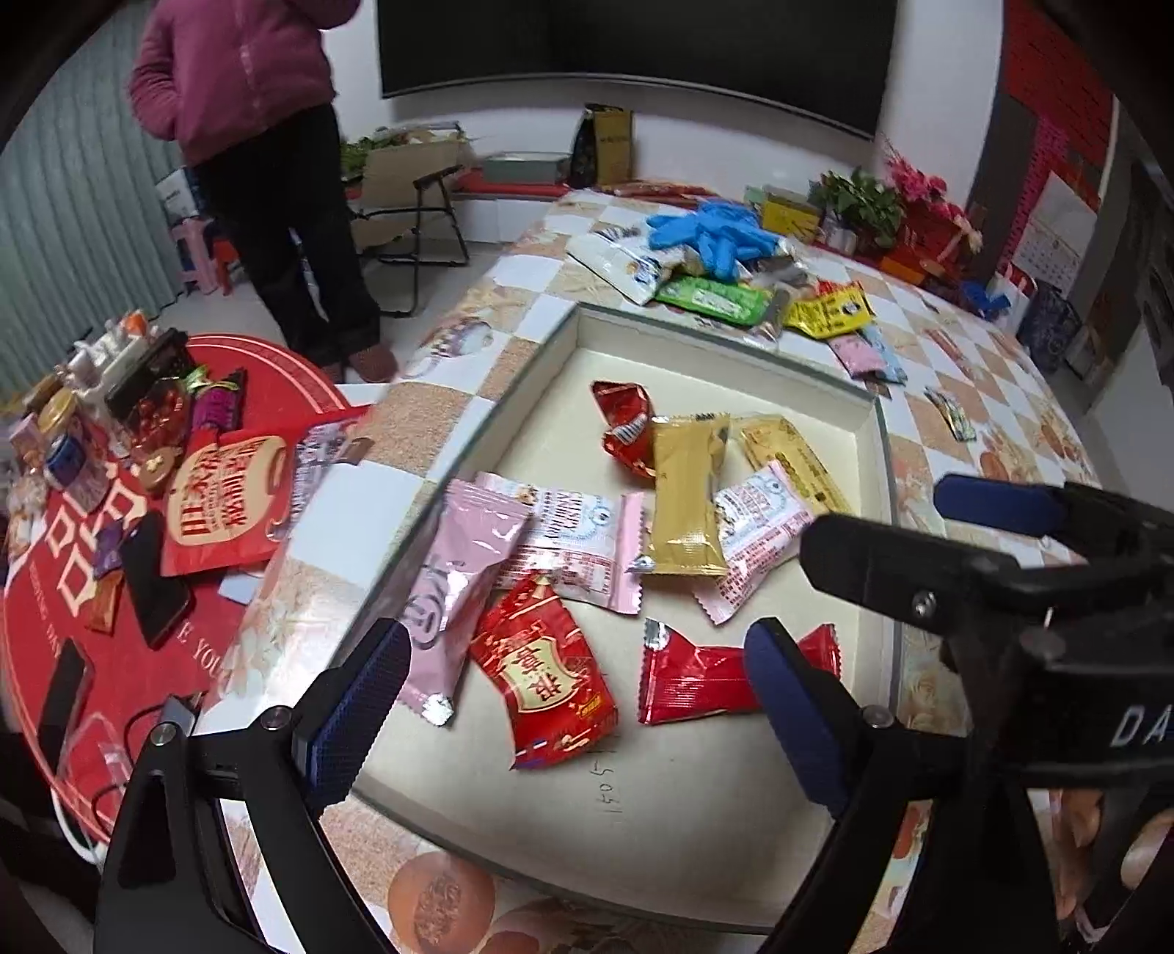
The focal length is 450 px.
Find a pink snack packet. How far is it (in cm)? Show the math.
Position in the image: (478, 531)
Edge pixels: (412, 587), (480, 614)
Apparent span = sqrt((480 - 412)^2 + (614 - 587)^2) = 73 px
Actual span: about 2.8 cm
Depth = focal length * actual span / apparent span = 450 * 2.8 / 73 = 17.3 cm
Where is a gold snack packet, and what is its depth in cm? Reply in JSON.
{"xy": [682, 544], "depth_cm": 17.0}
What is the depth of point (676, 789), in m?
0.141
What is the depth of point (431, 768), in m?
0.143
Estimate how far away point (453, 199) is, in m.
1.324
